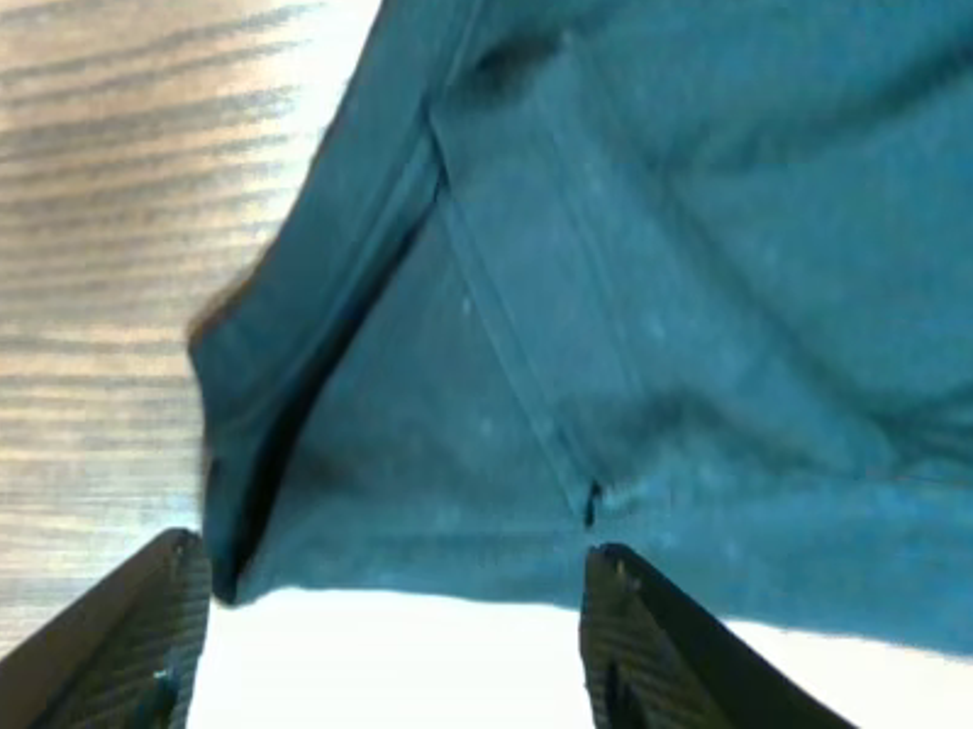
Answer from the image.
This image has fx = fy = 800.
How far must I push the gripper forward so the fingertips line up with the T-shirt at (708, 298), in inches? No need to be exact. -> Approximately 5 in.
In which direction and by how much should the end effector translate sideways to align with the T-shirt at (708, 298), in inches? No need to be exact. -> From here, 3 in right.
